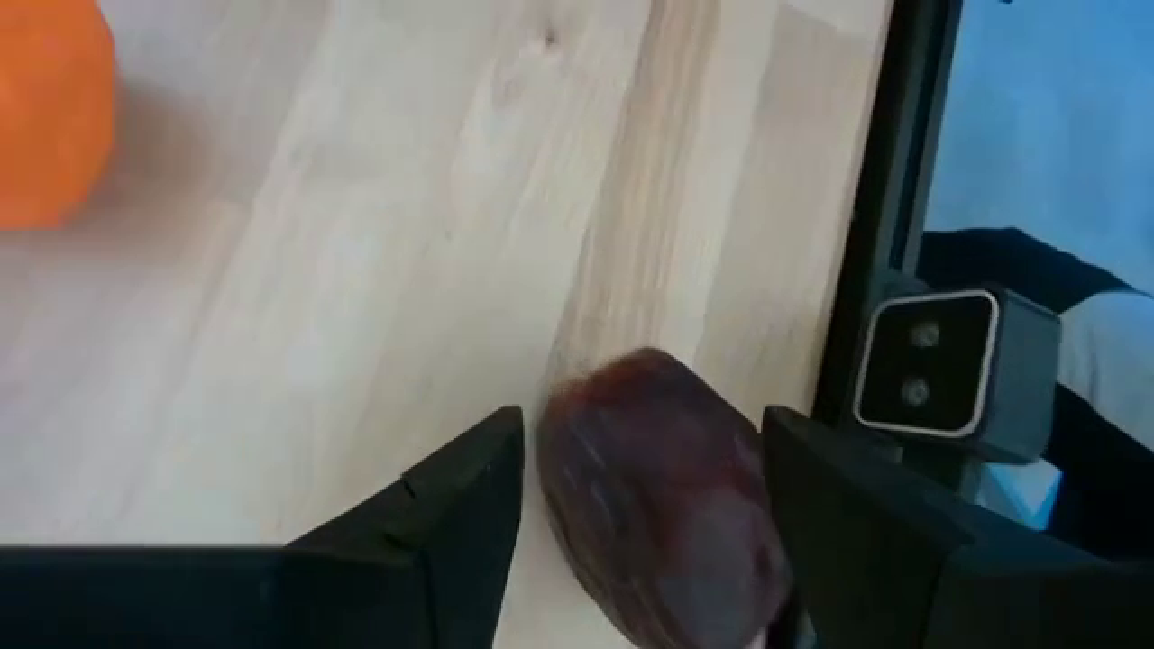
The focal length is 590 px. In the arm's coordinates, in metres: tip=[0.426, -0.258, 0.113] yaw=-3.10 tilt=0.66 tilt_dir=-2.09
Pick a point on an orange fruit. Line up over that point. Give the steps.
Orange fruit: at (45, 107)
Spot straight below the gripper: (553, 436)
Offset right in the picture ≈ -0.113 m
Offset up in the picture ≈ 0.066 m
Picture right, in the arm's axes = (cos(yaw), sin(yaw)) = (cos(-3.10), sin(-3.10)) = (-0.999, -0.042)
Picture up, in the arm's axes = (-sin(yaw), cos(yaw)) = (0.042, -0.999)
Move = offset right × picture right + offset up × picture up = -0.113 × (-0.999, -0.042) + 0.066 × (0.042, -0.999) = (0.116, -0.061) m
New position = tip + move = (0.426, -0.258) + (0.116, -0.061) = (0.542, -0.319) m
Distance to move = √(0.116² + (-0.061)²) = 0.131 m
Lined up before moving (within 0.02 m)? 0.131 ≥ 0.02, so no
